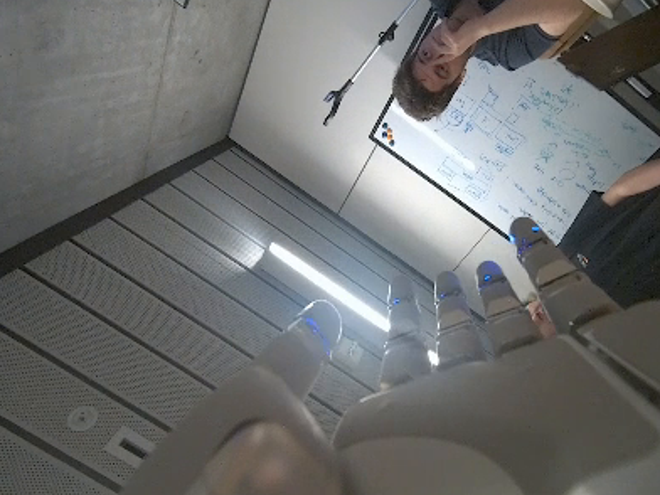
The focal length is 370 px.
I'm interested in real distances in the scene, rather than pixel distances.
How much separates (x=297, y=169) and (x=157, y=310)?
136.5cm

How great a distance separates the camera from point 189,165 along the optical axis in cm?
231.6

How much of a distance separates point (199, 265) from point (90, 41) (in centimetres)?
88.7

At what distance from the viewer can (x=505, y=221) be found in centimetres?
200.8

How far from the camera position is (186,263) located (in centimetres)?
183.6

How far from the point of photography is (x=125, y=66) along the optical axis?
1.516 metres

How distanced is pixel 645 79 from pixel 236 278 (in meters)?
2.090

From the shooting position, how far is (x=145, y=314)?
1.583 metres

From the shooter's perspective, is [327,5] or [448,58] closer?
[448,58]

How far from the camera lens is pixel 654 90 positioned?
5.176ft

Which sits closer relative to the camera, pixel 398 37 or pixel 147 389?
pixel 147 389

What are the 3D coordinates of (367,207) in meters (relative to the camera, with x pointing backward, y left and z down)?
(-2.581, -0.275, -0.247)

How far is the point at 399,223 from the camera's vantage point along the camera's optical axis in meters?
2.550

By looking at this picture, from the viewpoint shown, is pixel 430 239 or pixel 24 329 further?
pixel 430 239

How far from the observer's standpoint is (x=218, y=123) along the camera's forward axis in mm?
2481

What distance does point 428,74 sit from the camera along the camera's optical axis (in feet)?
3.803

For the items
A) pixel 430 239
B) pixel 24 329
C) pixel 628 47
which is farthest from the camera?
pixel 430 239

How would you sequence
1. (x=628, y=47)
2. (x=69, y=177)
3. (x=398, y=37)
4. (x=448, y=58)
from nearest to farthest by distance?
(x=628, y=47), (x=448, y=58), (x=69, y=177), (x=398, y=37)

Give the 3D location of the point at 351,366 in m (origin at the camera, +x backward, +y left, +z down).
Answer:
(-1.829, -0.113, 0.545)

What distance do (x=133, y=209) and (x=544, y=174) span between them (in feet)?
6.715

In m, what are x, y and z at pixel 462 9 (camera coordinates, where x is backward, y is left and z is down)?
(-1.141, -0.410, -0.667)

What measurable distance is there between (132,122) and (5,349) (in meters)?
0.915

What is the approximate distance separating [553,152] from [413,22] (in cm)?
95.5
